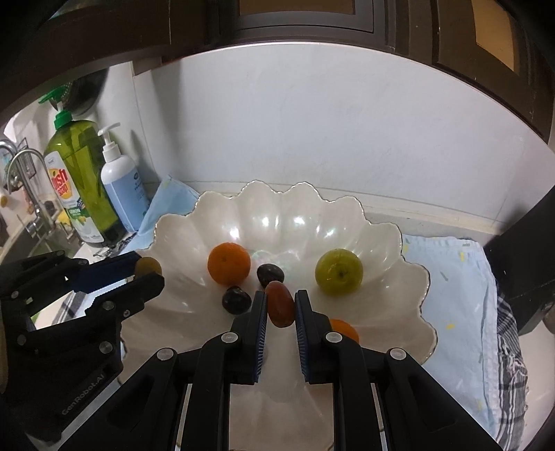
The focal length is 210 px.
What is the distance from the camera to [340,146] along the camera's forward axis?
23.0cm

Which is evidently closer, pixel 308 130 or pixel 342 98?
pixel 342 98

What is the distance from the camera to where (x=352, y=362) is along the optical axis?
63 millimetres

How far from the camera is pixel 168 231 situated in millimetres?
218

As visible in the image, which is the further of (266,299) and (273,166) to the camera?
(273,166)

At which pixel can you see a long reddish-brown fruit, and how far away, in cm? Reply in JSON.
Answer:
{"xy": [279, 304], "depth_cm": 11.9}

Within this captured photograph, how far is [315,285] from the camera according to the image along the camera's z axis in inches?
8.79

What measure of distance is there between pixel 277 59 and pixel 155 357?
261 millimetres

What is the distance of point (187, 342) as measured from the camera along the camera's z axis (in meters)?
0.171

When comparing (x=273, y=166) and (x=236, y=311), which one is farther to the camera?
(x=273, y=166)

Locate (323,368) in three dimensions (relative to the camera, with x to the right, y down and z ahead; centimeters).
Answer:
(1.6, 4.7, 6.7)

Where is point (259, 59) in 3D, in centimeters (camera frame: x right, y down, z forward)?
(-2.3, -19.2, 17.0)

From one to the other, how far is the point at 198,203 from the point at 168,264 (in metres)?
0.081

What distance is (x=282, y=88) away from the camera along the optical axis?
193 millimetres

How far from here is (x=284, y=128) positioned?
227mm

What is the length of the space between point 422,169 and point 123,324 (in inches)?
14.44

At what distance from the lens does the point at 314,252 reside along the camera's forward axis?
248mm

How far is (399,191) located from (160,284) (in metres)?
0.289
